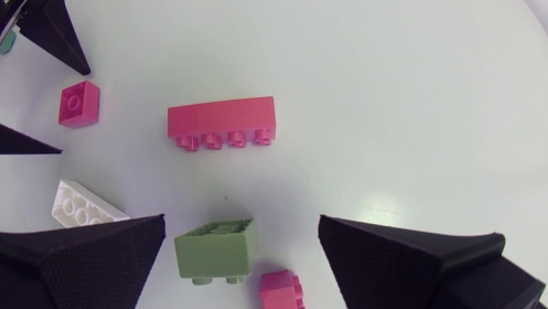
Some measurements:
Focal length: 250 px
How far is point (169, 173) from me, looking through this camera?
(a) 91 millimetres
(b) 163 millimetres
b
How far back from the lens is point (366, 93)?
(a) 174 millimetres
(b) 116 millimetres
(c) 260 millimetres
a
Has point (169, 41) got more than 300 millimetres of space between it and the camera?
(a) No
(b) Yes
a
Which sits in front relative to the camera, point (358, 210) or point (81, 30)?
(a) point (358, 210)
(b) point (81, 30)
a
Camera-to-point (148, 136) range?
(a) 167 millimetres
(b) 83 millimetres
a
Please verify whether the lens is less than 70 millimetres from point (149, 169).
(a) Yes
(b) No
b
